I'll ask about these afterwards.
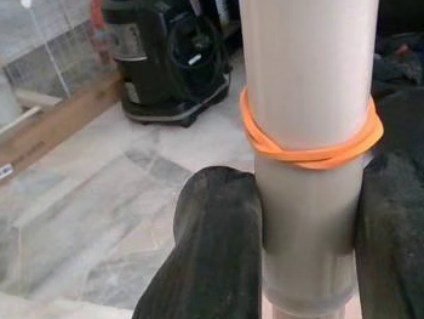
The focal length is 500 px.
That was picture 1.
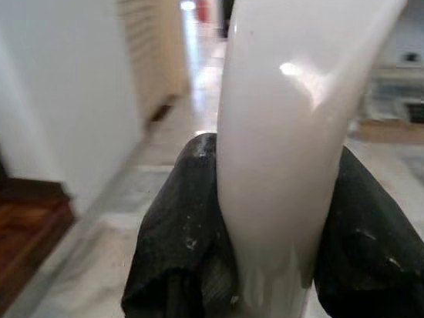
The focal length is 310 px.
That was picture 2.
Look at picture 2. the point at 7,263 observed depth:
0.8 metres.
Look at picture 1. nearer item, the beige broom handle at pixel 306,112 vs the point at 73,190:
The beige broom handle at pixel 306,112.
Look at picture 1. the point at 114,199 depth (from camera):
1.4 metres.
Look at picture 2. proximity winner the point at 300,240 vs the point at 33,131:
The point at 300,240.
